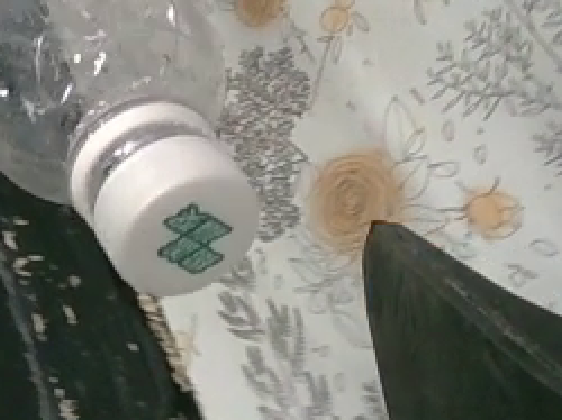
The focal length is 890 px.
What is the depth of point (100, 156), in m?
0.169
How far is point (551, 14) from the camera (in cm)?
30.8
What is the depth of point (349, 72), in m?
0.360
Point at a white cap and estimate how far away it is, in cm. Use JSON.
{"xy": [174, 212], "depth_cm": 15.9}
